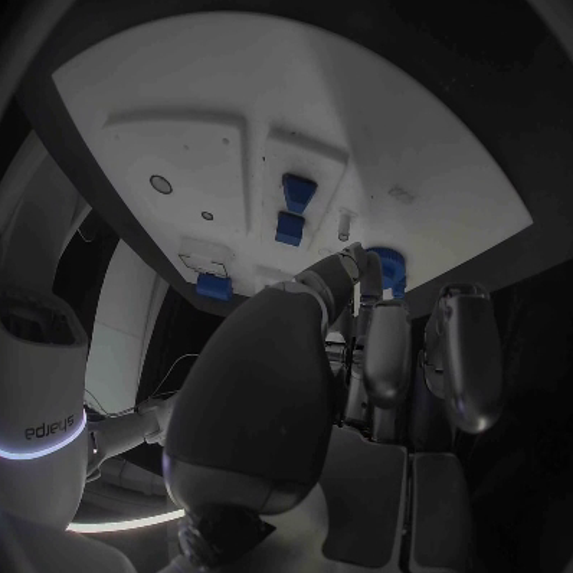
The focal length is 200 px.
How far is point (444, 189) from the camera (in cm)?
11.1
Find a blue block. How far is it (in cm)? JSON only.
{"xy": [300, 190], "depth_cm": 12.3}
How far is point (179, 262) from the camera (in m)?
0.323
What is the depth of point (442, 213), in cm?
13.0
